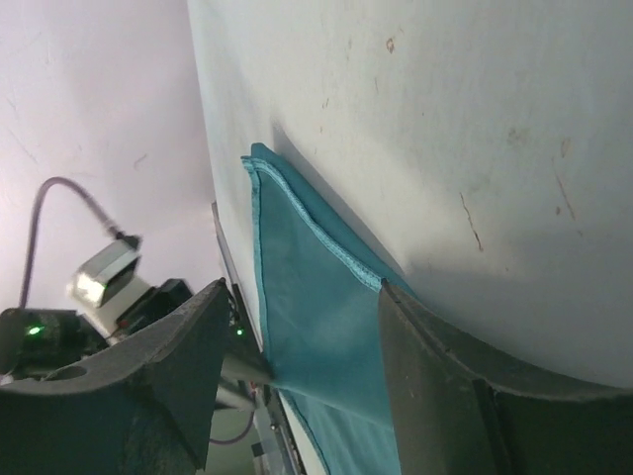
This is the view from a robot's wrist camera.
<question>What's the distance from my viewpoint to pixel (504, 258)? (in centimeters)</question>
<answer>I'd say 9.7 centimeters.</answer>
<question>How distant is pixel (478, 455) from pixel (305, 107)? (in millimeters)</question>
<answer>I get 170 millimeters.</answer>
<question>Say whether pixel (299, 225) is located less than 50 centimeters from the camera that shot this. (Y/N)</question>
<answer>Y.</answer>
